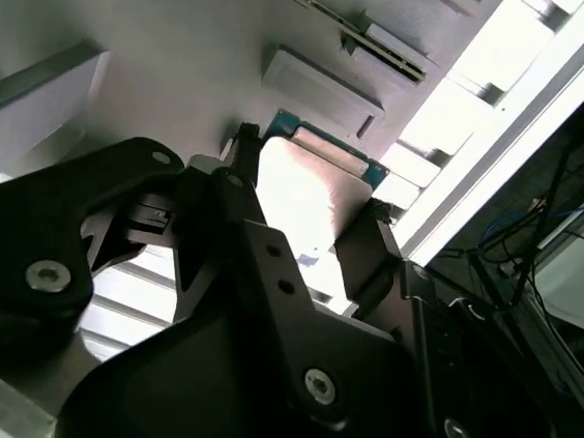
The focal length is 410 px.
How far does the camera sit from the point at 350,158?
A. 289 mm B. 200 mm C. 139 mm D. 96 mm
C
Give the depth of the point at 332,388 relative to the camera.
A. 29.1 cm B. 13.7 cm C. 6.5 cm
C
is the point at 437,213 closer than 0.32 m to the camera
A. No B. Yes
B
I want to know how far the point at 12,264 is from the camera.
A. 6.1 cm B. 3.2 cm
A
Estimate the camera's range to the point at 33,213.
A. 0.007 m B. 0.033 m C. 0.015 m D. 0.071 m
D
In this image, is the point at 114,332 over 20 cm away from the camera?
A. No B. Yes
B
